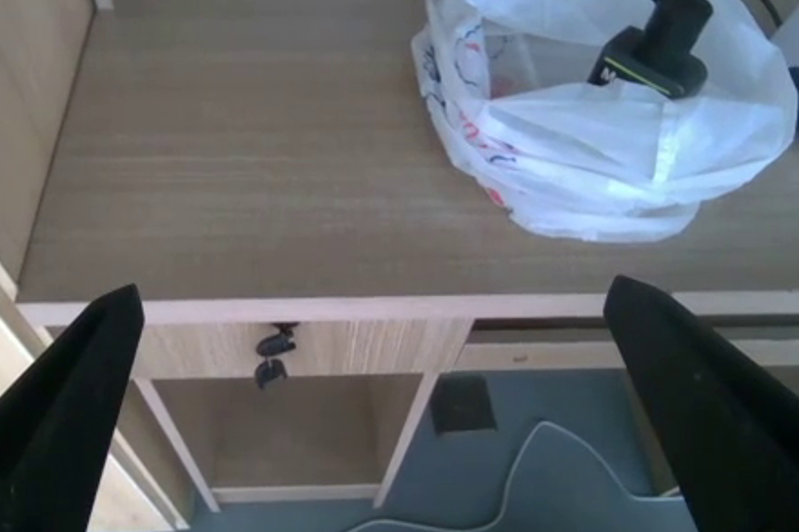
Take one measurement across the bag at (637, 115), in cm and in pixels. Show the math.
True span ≈ 23.9 cm
Edges: (431, 115), (796, 115)
Span in the image = 796 - 431 = 365 px
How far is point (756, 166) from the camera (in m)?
0.385
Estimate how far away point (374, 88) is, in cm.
49.5
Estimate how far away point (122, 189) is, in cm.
43.0
